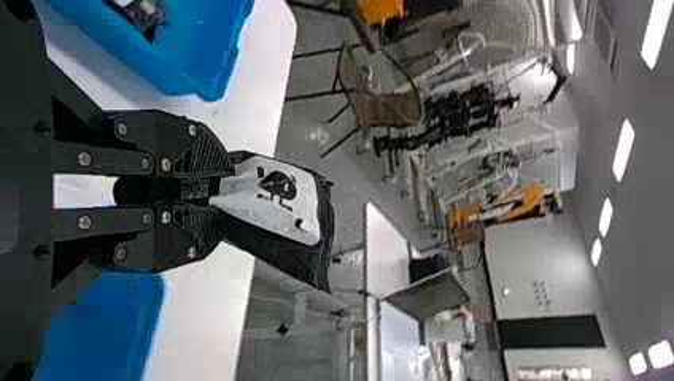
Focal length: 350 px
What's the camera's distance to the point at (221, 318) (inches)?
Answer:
Around 18.0 inches
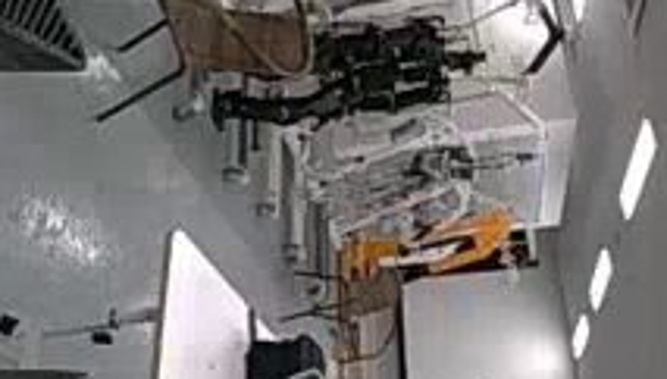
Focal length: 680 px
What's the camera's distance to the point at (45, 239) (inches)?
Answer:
Around 78.7 inches
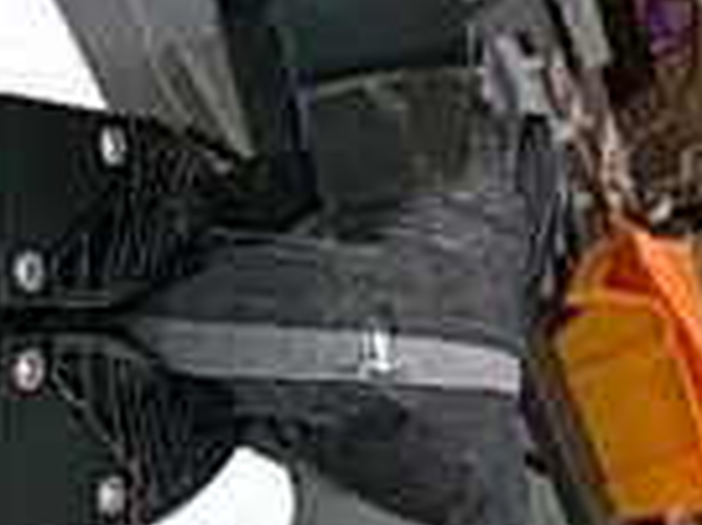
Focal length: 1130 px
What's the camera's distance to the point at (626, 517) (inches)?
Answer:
Around 55.9 inches
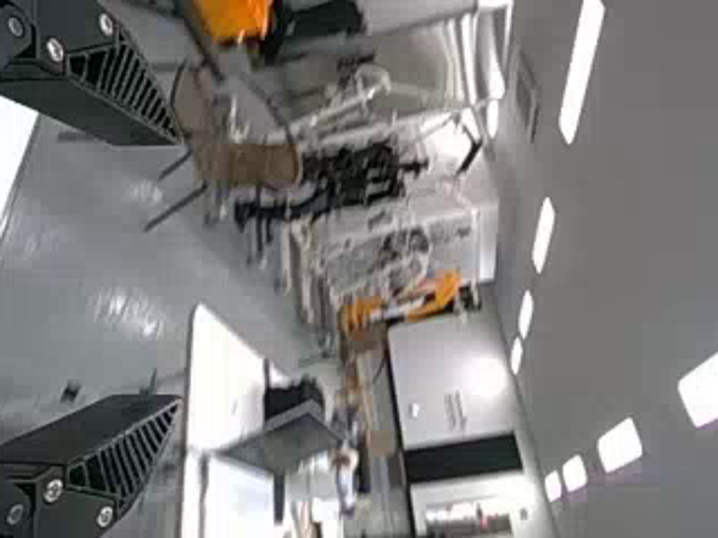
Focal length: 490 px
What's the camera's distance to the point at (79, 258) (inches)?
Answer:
Around 71.5 inches
